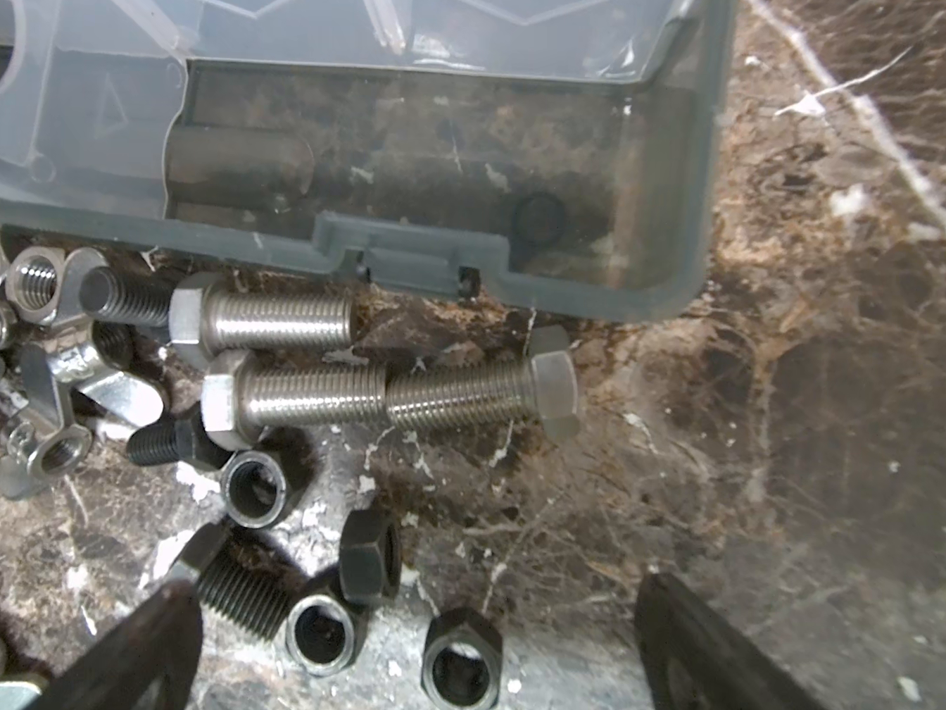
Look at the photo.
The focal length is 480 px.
- Does a forward translation of 20 cm leave the gripper's fingertips short of the point level with the grey organizer box located at (424, 182)?
- No
- Does the grey organizer box located at (424, 182) need to move down or up in the image so that it reaches the black nut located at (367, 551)?
- Down
- what side of the gripper is the black nut on, horizontally speaking, in this image?
- Left
